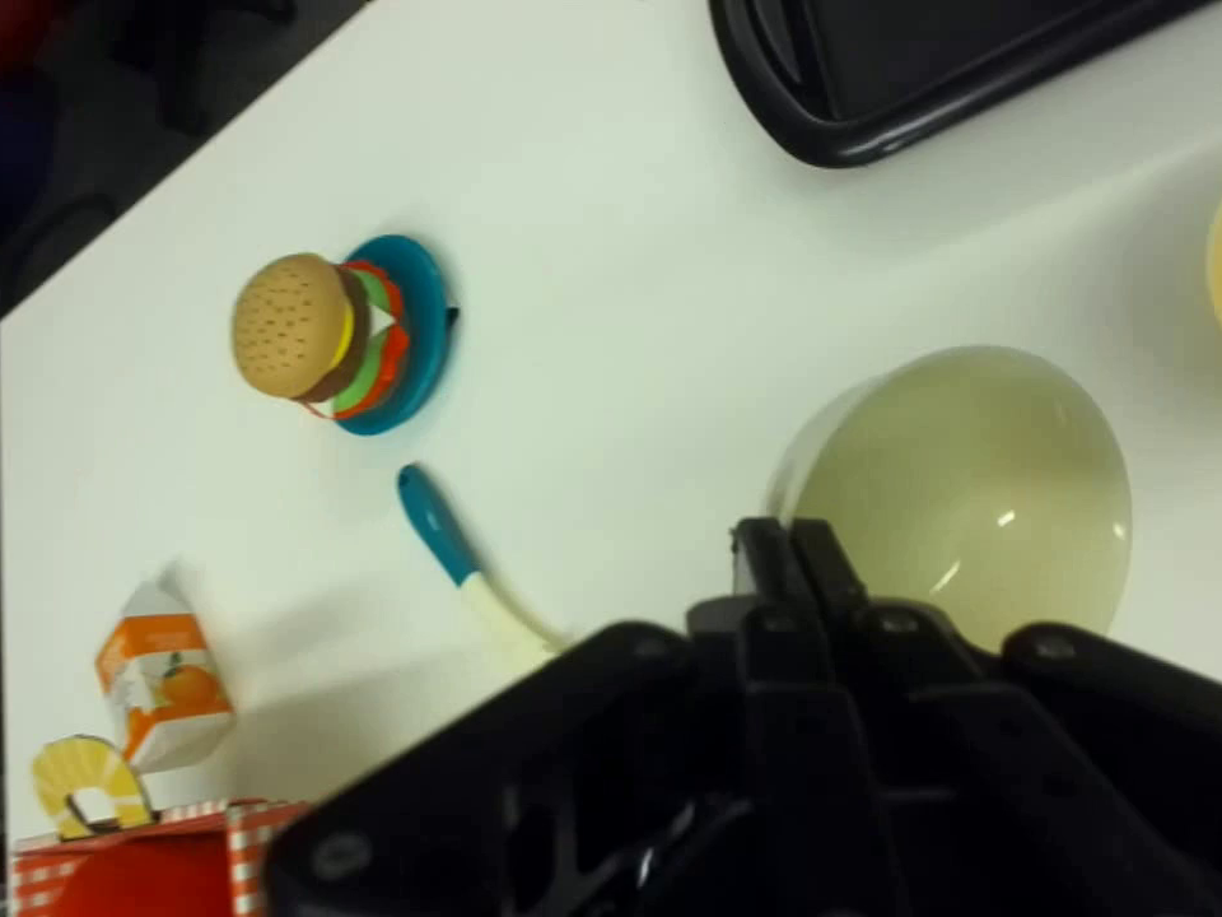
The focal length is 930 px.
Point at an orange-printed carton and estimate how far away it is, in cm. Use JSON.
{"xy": [153, 664], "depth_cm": 48.9}
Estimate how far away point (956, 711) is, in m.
0.100
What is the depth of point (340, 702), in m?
0.458
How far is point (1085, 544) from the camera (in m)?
0.204
